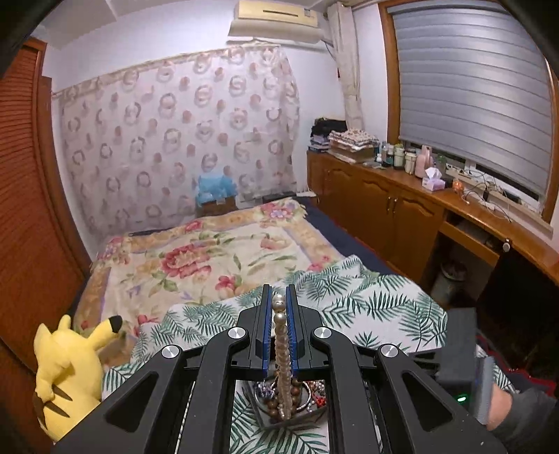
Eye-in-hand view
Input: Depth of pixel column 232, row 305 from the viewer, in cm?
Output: 73.3 cm
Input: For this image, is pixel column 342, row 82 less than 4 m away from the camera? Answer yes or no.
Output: yes
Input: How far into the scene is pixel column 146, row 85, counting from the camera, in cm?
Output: 120.2 cm
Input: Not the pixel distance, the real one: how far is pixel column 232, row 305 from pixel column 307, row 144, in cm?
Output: 187.4 cm
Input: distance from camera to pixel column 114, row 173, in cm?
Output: 142.7 cm
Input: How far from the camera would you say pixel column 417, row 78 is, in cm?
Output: 108.7 cm
